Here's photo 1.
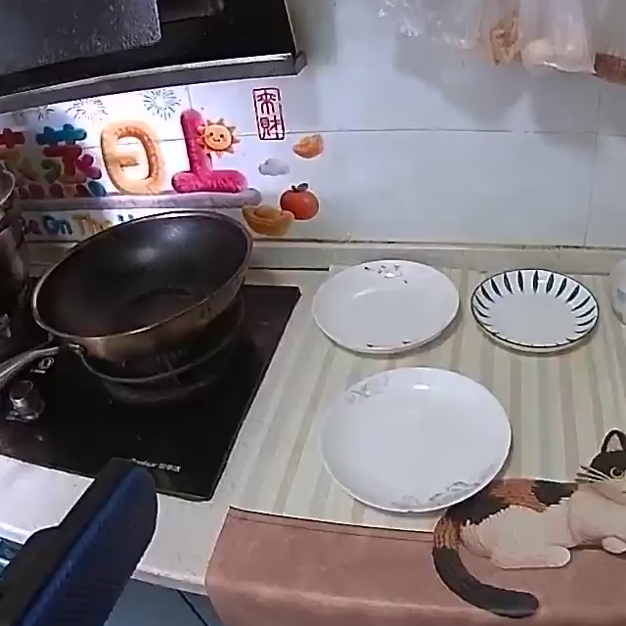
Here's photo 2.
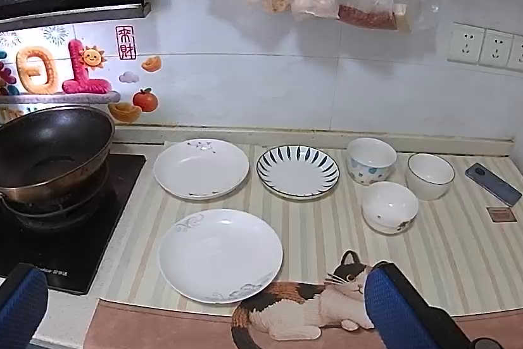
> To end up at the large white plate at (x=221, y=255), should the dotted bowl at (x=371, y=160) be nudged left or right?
left
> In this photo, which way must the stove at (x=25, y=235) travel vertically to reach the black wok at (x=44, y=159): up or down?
up
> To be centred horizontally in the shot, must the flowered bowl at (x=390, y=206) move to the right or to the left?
left
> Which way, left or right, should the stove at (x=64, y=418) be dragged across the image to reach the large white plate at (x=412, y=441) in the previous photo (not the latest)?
right
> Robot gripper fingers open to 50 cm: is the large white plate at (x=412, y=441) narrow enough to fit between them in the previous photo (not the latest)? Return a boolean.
True
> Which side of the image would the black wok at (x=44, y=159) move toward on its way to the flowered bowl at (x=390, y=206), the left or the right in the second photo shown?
right
